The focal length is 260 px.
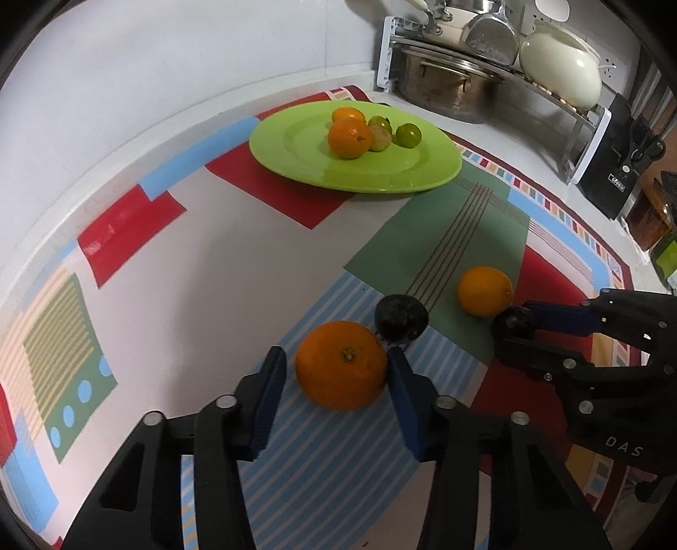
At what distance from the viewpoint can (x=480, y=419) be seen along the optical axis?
0.071 meters

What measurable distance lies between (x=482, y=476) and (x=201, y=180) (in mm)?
316

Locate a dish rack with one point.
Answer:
(499, 71)

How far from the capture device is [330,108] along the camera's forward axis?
0.927 feet

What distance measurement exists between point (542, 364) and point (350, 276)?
122 mm

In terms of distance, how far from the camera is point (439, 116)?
343 mm

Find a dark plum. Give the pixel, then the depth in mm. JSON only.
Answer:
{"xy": [401, 318], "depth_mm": 121}

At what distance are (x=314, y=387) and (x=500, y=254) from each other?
17.5 cm

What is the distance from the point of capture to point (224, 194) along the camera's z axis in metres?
0.202

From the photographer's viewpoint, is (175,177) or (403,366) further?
(175,177)

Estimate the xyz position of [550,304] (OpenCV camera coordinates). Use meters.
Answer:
(0.133, 0.011, 0.120)

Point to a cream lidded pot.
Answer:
(558, 64)

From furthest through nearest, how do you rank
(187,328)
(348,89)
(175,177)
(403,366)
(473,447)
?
(348,89) → (175,177) → (187,328) → (403,366) → (473,447)

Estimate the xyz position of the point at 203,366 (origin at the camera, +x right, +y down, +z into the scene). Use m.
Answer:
(-0.073, 0.044, 0.126)

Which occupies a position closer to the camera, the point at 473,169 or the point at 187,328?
the point at 187,328

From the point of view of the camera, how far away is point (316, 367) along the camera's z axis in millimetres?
100

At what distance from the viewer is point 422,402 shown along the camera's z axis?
8.0 cm

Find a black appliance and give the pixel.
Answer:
(613, 165)

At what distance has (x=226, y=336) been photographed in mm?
136

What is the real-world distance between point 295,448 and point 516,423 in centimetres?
9.6

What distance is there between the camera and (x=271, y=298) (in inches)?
5.92
